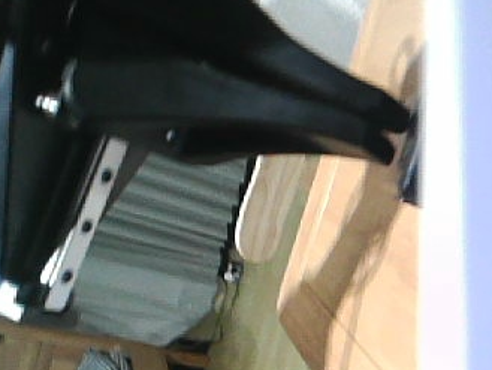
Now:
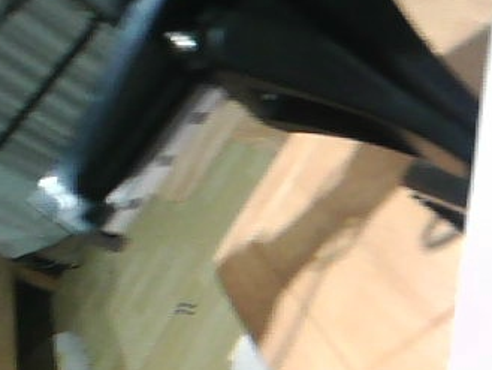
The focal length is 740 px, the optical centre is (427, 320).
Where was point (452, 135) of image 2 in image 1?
[341, 126]
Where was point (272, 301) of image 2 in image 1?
[326, 336]
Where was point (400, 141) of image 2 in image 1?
[312, 145]
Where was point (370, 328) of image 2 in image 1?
[405, 342]
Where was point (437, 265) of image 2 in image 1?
hidden
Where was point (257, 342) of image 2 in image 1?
out of view
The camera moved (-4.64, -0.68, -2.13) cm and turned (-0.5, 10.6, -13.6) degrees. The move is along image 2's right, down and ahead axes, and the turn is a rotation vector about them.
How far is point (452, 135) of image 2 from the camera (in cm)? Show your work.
In image 1: (341, 126)
Lens distortion: small
With the camera's turn undone = (341, 126) rotated by (0.5, -10.6, 13.6) degrees = (250, 81)
Shift in x = 250 - 452 = -202 px
Pixels from centre = 250 - 427 = -177 px
Depth = (focal length × move right - pixels from centre × move ahead) / shift = (740 × (-4.64) - (-177) × (-2.13)) / (-202) = (-3433.6 - 377.01) / (-202) = -3810.61 / (-202) = 18.9 cm
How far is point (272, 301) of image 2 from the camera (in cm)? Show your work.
In image 1: (326, 336)
Lens distortion: small
With the camera's turn undone = (326, 336) rotated by (0.5, -10.6, 13.6) degrees = (182, 288)
Shift in x = 182 - 272 = -90 px
Pixels from centre = 182 - 427 = -245 px
Depth = (focal length × move right - pixels from centre × move ahead) / shift = (740 × (-4.64) - (-245) × (-2.13)) / (-90) = (-3433.6 - 521.85) / (-90) = -3955.45 / (-90) = 43.9 cm
